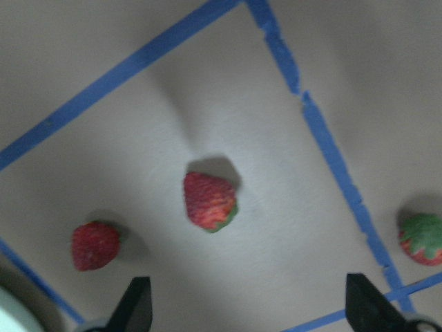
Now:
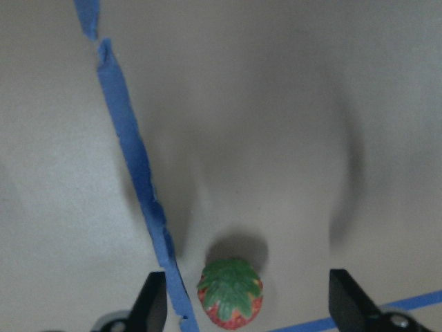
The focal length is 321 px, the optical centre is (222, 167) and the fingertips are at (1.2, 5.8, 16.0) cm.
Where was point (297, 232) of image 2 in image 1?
out of view
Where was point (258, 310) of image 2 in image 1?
out of view
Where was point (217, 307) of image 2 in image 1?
[423, 250]
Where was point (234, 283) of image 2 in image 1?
[432, 231]
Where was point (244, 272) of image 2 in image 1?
[437, 221]
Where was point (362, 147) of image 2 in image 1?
out of view
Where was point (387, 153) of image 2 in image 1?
out of view
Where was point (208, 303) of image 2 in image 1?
[414, 250]
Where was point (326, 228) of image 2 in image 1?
out of view
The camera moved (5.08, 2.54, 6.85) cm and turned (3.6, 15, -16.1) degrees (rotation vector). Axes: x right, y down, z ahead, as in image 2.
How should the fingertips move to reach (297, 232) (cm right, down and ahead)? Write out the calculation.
Match in image 1: out of view, so can't triangulate
Depth by eye ≈ 16.5 cm
Right of the camera = (x - centre x) * depth / focal length = (297 - 222) * 16.5 / 321 = 3.9 cm
Down from the camera = (y - centre y) * depth / focal length = (232 - 167) * 16.5 / 321 = 3.3 cm
Offset = (right, down, depth) - fingertips = (3.9, 3.3, 16.5) - (1.2, 5.8, 16.0) = (2.7, -2.5, 0.5) cm
Would closing now pinch that exact spot? no
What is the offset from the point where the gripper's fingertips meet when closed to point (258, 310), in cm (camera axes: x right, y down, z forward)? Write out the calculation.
Match in image 1: out of view, so can't triangulate
Depth by eye ≈ 15.1 cm
Right of the camera = (x - centre x) * depth / focal length = (258 - 222) * 15.1 / 321 = 1.7 cm
Down from the camera = (y - centre y) * depth / focal length = (310 - 167) * 15.1 / 321 = 6.7 cm
Offset = (right, down, depth) - fingertips = (1.7, 6.7, 15.1) - (1.2, 5.8, 16.0) = (0.5, 0.9, -0.9) cm
Would closing now pinch that exact spot? yes
